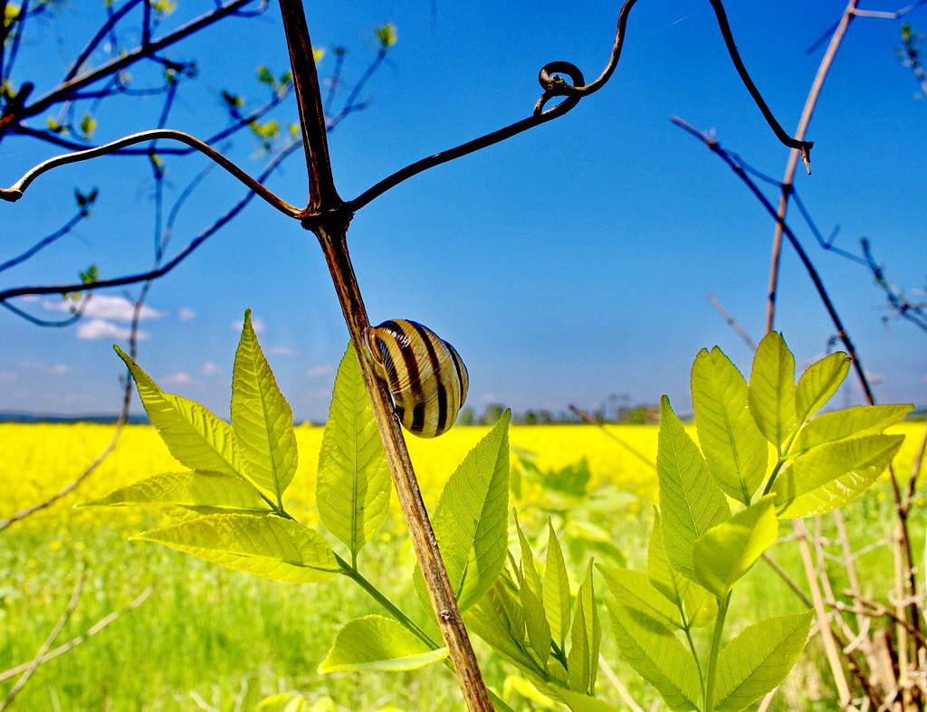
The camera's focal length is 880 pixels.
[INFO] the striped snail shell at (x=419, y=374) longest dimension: 2.0 centimeters.
